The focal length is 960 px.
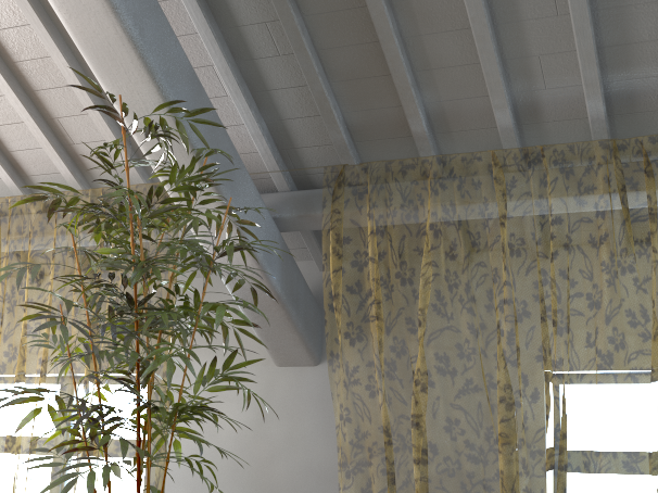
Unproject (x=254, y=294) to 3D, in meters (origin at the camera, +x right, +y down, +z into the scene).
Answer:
(-0.32, 0.20, 4.08)

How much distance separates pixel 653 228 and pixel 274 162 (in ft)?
34.2

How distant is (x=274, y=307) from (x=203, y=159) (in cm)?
114

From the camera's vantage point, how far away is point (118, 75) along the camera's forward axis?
4164mm

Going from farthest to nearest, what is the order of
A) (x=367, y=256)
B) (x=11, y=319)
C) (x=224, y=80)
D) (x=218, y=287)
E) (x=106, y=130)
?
(x=11, y=319) → (x=367, y=256) → (x=218, y=287) → (x=106, y=130) → (x=224, y=80)

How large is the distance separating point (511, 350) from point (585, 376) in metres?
0.82

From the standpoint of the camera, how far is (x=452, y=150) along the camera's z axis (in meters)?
4.94

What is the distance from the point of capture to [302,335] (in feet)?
18.0

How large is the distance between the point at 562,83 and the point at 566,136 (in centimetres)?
34

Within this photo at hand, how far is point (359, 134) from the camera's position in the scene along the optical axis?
4.97m

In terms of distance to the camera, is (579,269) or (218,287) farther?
(579,269)

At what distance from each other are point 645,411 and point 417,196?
342cm

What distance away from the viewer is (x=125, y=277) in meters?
3.74

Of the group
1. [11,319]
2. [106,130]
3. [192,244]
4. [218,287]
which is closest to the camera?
[192,244]

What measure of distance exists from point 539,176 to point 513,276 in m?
1.16

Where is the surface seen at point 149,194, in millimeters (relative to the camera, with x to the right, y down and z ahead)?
(-702, -202, 3747)

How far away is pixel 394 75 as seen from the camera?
4539 millimetres

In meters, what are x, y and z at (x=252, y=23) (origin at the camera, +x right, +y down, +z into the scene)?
(-0.36, -1.06, 4.54)

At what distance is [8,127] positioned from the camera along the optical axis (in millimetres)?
5465

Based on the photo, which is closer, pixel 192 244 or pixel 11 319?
pixel 192 244

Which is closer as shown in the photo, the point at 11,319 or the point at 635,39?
the point at 635,39

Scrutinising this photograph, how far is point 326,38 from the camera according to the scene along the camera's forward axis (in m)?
4.53

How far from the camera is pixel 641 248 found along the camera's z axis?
10.4m
